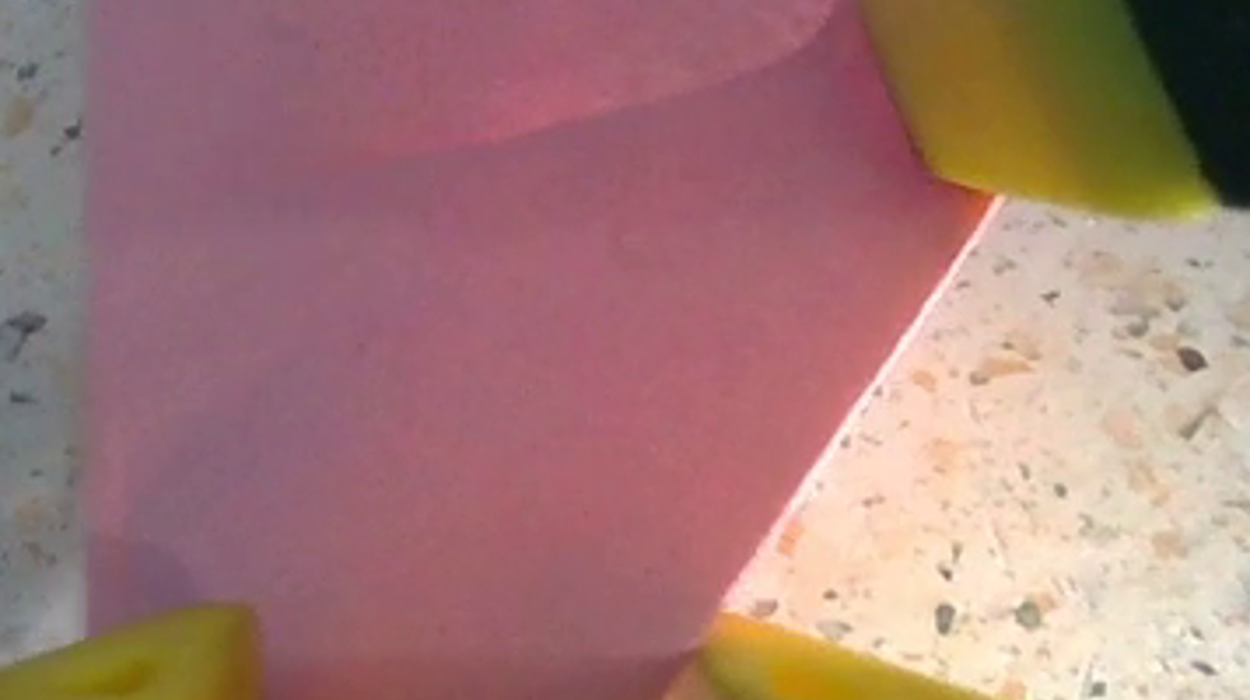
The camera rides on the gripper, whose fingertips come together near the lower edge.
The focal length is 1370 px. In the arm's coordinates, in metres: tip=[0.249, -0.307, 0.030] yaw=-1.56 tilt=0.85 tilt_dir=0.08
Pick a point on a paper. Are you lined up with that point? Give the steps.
Paper: pixel (435, 50)
Where the gripper would land if lowered straight down: (467, 691)
Error right in the image ≈ -0.002 m
Error up in the image ≈ 0.055 m
Image right, in the arm's axes = (cos(yaw), sin(yaw)) = (cos(-1.56), sin(-1.56)) = (0.011, -1.000)
Image up, in the arm's axes = (-sin(yaw), cos(yaw)) = (1.000, 0.011)
Move = error right * image right + error up * image up = -0.002 * (0.011, -1.000) + 0.055 * (1.000, 0.011) = (0.055, 0.003) m
Target = tip + move = (0.249, -0.307) + (0.055, 0.003) = (0.304, -0.304) m
Length of the move = sqrt(0.055^2 + 0.003^2) = 0.055 m
Lined up (within 0.02 m)? 0.055 >= 0.02, so no
